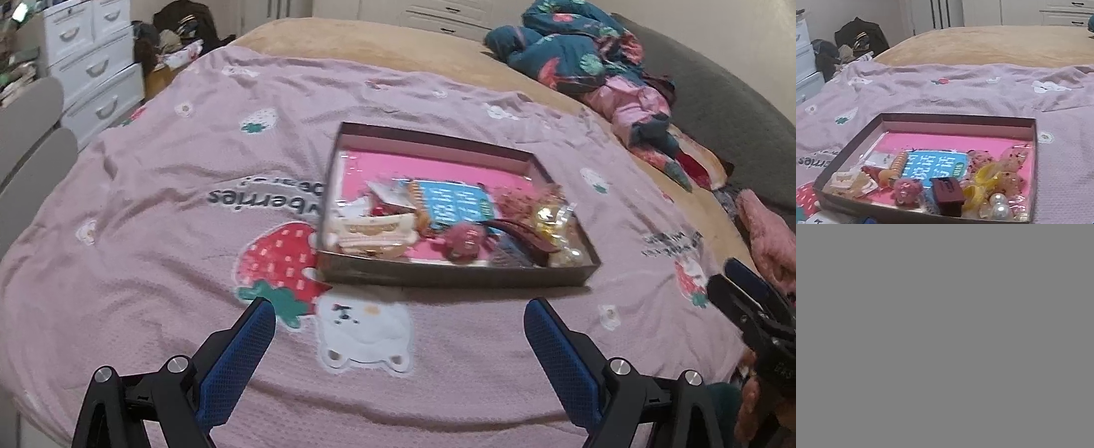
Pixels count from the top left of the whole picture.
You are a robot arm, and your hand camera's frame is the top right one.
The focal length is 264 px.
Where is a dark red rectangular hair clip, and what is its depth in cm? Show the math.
Position in the image: (949, 195)
Edge pixels: (933, 197), (964, 196)
Size in pixels = √((964 − 933)² + (197 − 196)²) = 31 px
Real size ≈ 3.5 cm
Depth = focal length × real size / size in pixels = 264 × 3.5 / 31 = 29.8 cm
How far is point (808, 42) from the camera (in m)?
1.338
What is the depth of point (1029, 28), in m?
1.534
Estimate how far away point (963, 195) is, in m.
0.291
